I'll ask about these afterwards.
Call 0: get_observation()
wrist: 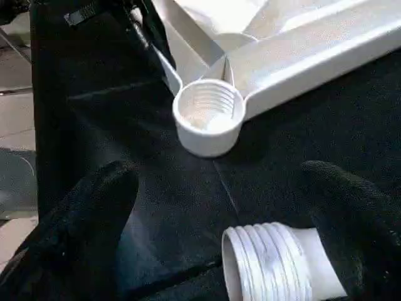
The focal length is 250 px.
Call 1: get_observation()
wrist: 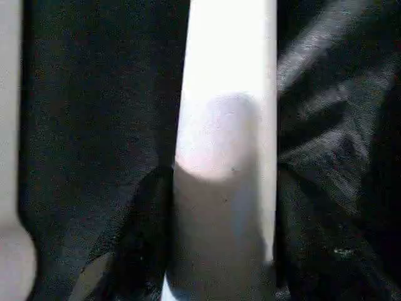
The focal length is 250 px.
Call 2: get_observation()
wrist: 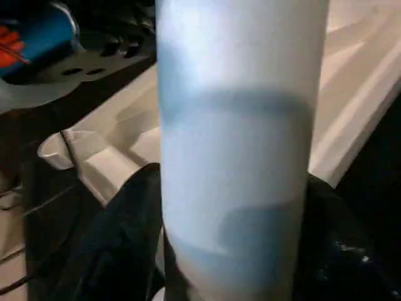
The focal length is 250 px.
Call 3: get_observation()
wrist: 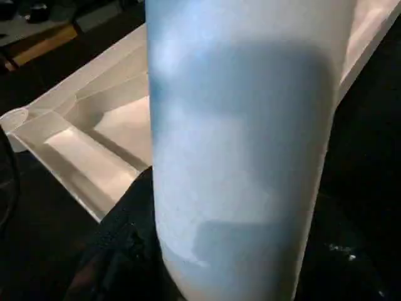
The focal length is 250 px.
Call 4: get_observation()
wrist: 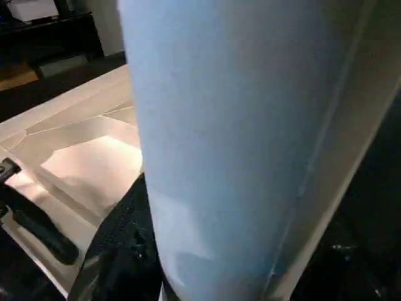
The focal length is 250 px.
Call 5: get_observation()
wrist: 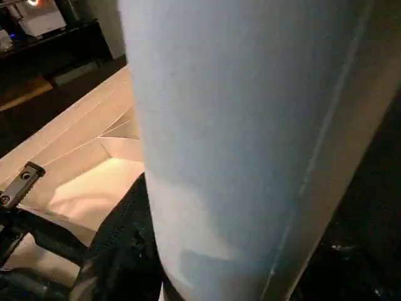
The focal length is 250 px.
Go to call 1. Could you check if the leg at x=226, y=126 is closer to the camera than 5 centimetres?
No.
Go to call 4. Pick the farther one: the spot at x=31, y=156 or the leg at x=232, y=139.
The spot at x=31, y=156.
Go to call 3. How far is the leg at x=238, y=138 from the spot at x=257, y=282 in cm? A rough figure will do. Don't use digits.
Four centimetres.
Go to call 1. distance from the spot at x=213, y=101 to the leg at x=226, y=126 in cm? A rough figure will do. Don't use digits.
One centimetre.
